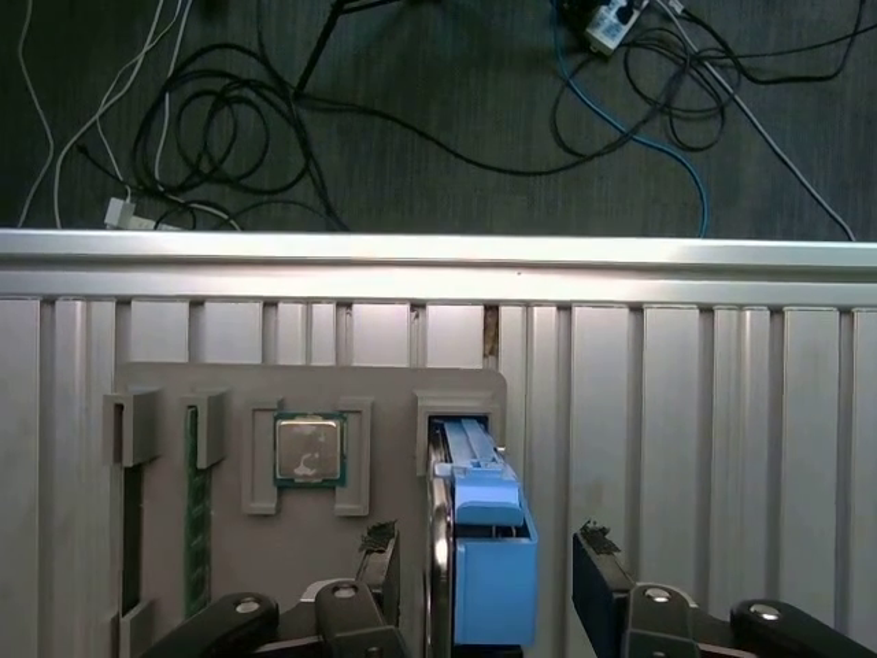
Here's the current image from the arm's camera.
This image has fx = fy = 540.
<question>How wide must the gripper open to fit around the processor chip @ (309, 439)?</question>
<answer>0.035 metres or so.</answer>
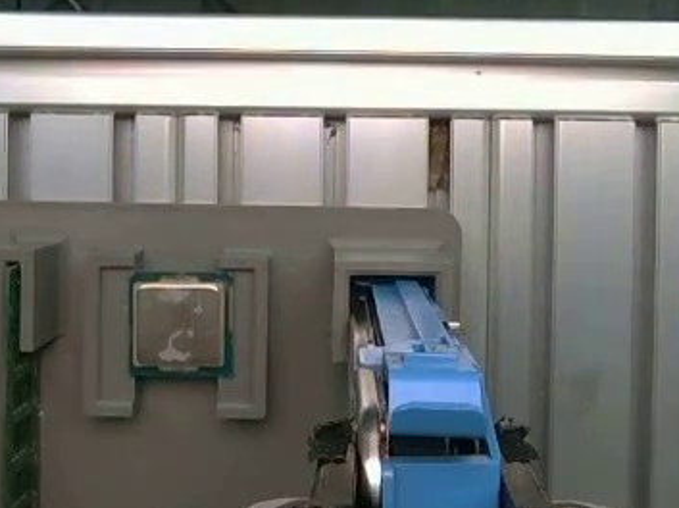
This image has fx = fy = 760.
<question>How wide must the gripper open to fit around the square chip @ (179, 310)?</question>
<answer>0.034 metres or so.</answer>
